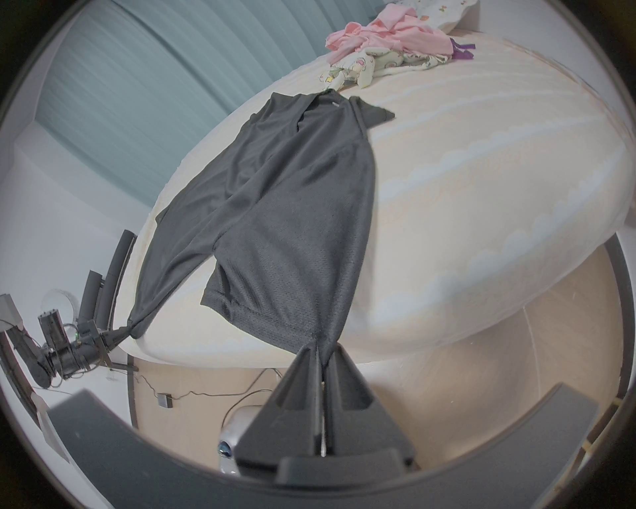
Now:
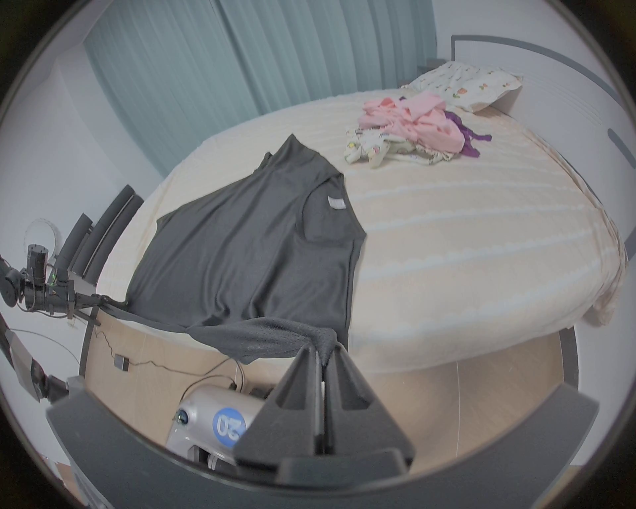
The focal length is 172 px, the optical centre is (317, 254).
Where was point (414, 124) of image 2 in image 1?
[392, 33]
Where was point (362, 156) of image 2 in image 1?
[347, 79]
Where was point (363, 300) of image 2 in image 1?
[435, 213]
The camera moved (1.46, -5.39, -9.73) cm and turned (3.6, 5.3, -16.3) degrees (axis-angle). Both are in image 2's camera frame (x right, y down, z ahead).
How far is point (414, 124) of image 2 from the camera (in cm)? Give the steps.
Same point in image 1: (392, 33)
Lens distortion: too large to triangulate
Depth by eye ≈ 28.0 cm
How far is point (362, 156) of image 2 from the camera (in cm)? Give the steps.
Same point in image 1: (347, 79)
Lens distortion: too large to triangulate
Depth by eye ≈ 34.0 cm
